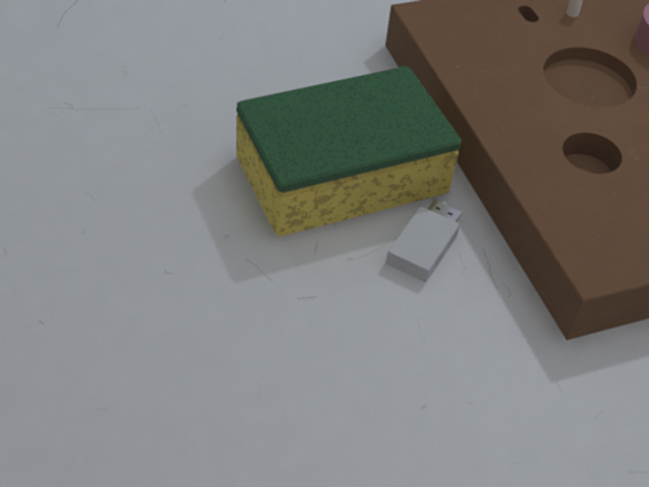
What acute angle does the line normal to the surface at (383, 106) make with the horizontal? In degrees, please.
90 deg.
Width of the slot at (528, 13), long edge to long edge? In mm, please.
8 millimeters.
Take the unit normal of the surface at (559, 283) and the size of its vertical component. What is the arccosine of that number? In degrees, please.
90 deg.
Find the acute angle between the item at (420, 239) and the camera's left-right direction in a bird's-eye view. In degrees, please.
60 deg.
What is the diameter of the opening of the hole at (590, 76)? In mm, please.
47 millimeters.
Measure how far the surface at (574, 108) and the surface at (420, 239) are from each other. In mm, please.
107 millimeters.
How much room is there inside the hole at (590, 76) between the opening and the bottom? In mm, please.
8 millimeters.
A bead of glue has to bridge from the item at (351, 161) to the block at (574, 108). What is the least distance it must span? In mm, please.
12 millimeters.
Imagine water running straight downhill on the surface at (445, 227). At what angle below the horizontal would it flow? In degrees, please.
0 deg.
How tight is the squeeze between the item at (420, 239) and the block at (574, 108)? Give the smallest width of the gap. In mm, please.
15 millimeters.
